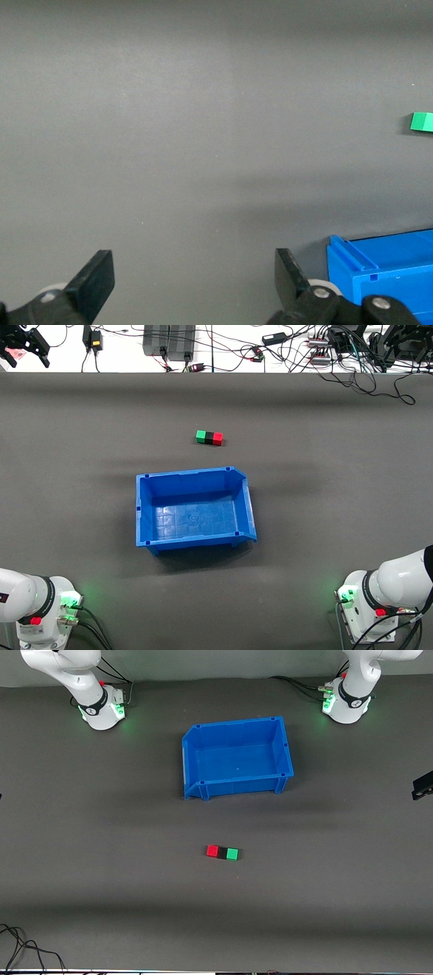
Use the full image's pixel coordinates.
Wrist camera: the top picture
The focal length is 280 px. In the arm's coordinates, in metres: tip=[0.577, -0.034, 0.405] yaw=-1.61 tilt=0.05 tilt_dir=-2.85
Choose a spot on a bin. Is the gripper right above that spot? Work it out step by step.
Bin: at (389, 268)
Spot straight below the gripper: (204, 165)
Error right in the image ≈ 0.309 m
Error up in the image ≈ -0.160 m
Image right, in the arm's axes = (cos(yaw), sin(yaw)) = (cos(-1.61), sin(-1.61)) = (-0.039, -0.999)
Image up, in the arm's axes = (-sin(yaw), cos(yaw)) = (0.999, -0.039)
Move = error right · image right + error up · image up = 0.309 · (-0.039, -0.999) + (-0.160) · (0.999, -0.039) = (-0.172, -0.302) m
New position = tip + move = (0.577, -0.034) + (-0.172, -0.302) = (0.405, -0.336) m
Distance to move = √((-0.172)² + (-0.302)²) = 0.348 m
Lined up (within 0.02 m)? 0.348 ≥ 0.02, so no
